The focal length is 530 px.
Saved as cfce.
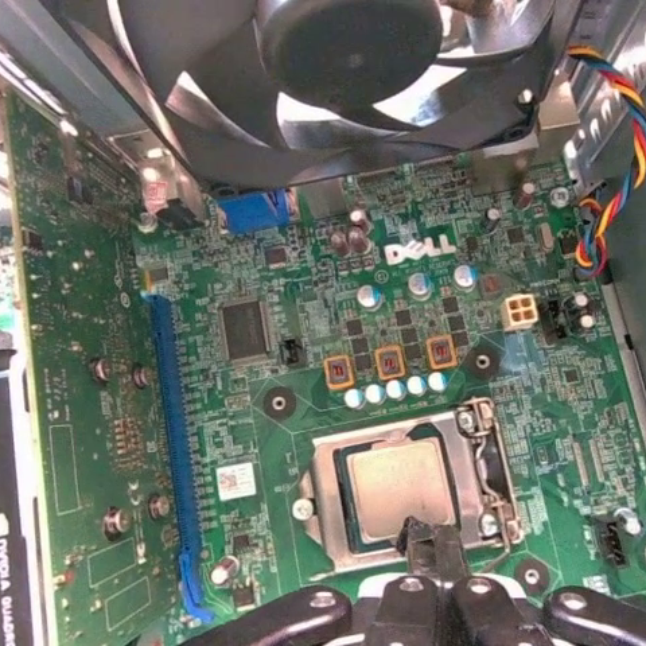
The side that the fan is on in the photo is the right.
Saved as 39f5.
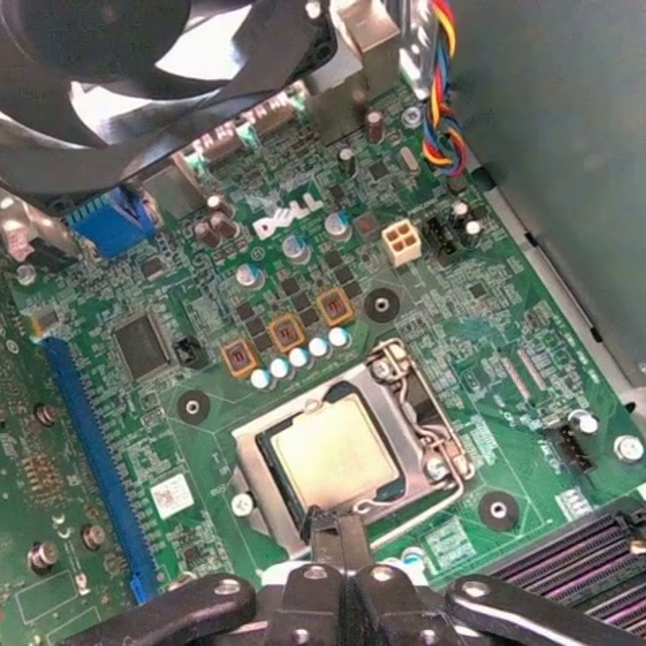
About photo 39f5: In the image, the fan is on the left.
